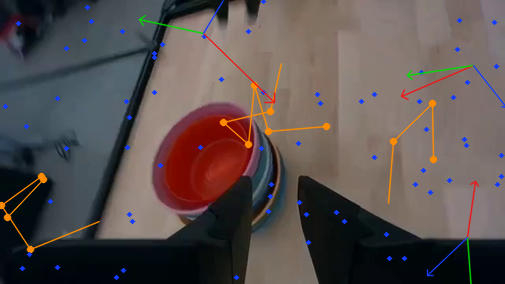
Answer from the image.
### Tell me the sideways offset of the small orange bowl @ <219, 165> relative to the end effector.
0.060 m left

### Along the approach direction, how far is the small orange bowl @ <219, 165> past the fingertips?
Around 0.229 m

